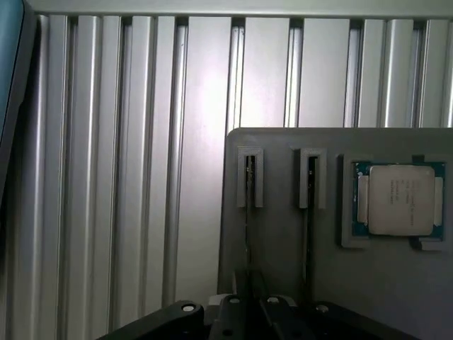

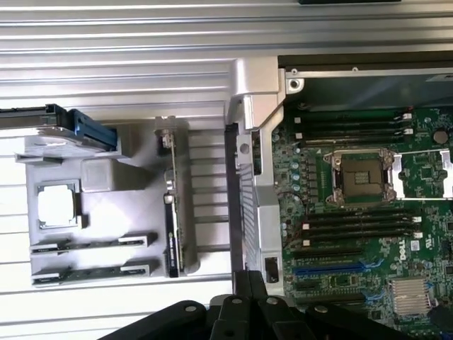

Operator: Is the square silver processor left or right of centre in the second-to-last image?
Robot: right
